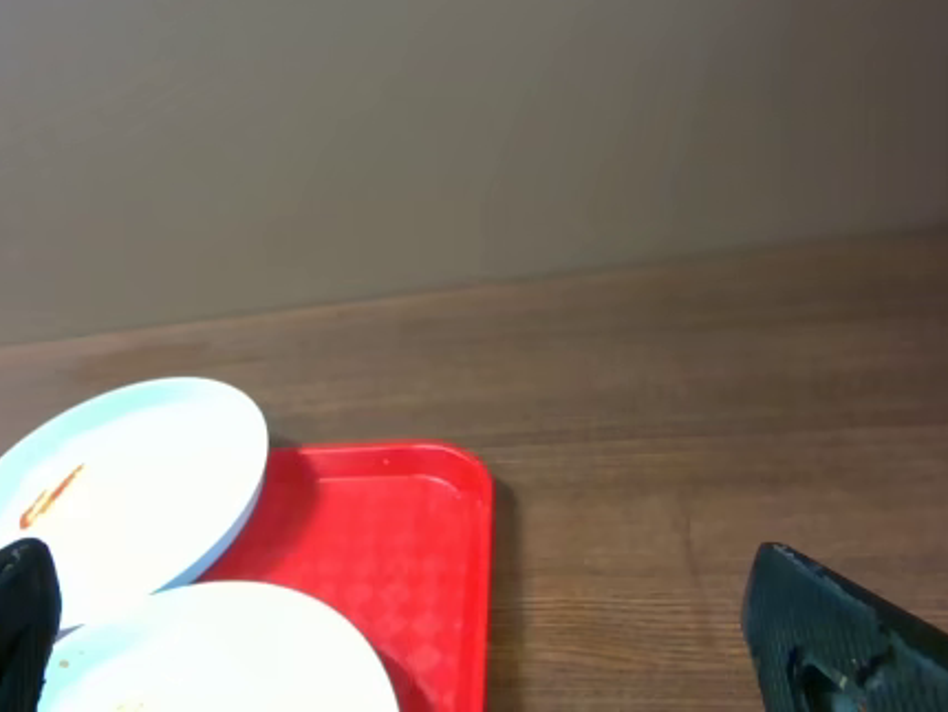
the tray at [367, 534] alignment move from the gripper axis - 0.019 m to the left, 0.183 m down.
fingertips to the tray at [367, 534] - 0.281 m.
